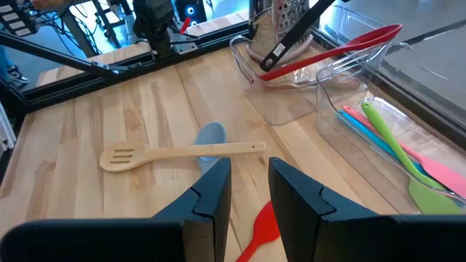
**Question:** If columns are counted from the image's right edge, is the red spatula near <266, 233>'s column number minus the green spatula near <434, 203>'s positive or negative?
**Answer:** positive

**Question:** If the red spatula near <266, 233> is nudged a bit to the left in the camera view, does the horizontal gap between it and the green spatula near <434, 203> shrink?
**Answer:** no

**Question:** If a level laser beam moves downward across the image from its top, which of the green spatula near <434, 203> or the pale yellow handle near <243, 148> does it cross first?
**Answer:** the pale yellow handle

